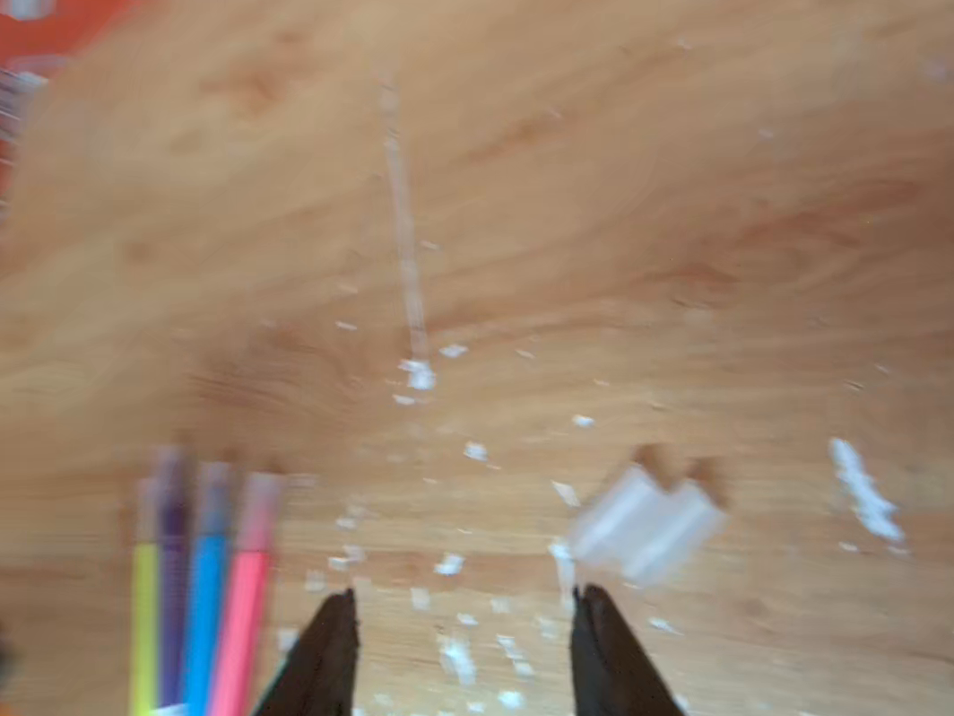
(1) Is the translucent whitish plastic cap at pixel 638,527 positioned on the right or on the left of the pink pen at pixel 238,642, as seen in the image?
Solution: right
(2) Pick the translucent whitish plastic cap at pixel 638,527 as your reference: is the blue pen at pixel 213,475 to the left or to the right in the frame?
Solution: left
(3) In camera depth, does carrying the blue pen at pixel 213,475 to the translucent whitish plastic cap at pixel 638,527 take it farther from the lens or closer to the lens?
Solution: closer
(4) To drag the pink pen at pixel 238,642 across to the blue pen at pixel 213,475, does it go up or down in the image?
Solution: up
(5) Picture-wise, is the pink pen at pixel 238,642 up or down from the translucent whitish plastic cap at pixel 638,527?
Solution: down
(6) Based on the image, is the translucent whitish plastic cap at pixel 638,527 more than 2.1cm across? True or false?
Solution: true
